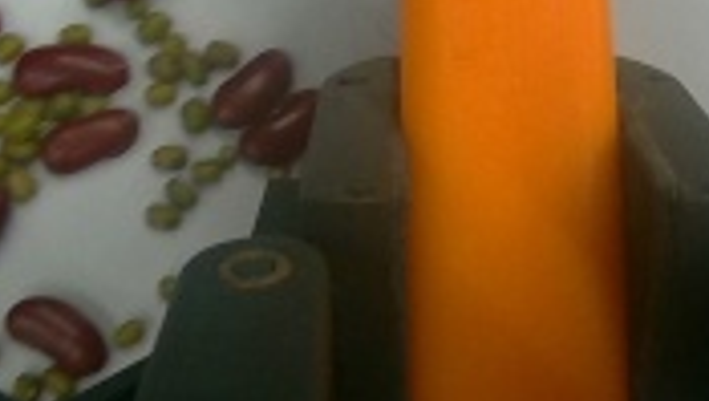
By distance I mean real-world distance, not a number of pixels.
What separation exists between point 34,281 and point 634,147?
0.318 feet

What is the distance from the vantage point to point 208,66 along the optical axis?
0.15 m

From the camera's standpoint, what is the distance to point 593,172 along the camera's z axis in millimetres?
81

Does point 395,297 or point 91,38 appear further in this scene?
point 91,38

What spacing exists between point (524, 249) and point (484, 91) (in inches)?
0.59

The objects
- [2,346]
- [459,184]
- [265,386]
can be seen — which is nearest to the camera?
[265,386]

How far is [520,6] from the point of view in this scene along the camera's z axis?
7.8cm

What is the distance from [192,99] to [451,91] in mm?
76

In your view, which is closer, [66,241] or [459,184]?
[459,184]

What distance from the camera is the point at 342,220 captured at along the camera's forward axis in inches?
2.95

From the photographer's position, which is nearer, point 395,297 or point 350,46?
point 395,297

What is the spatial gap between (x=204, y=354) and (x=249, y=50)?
0.09 metres

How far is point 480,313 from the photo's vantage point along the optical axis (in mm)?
81

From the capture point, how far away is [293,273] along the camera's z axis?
73 mm

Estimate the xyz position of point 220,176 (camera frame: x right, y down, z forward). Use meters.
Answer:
(-0.021, -0.004, 0.146)

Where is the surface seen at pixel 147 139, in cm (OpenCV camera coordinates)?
(-3.3, -1.0, 14.6)

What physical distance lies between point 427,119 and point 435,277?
0.01 metres

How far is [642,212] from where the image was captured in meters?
0.08

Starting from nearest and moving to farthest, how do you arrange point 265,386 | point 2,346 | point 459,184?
point 265,386
point 459,184
point 2,346

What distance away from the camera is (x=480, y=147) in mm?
80

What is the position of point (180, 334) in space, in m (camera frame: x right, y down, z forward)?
(-0.013, 0.010, 0.066)

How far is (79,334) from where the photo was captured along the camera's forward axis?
5.48 inches
